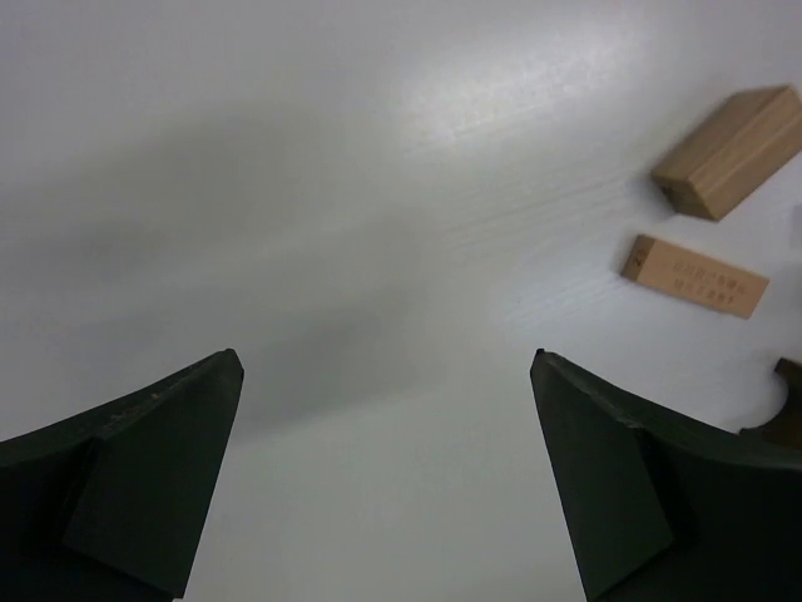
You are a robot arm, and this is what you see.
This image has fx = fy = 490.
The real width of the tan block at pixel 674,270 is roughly 24 millimeters.
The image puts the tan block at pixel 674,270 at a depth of 253 millimeters.
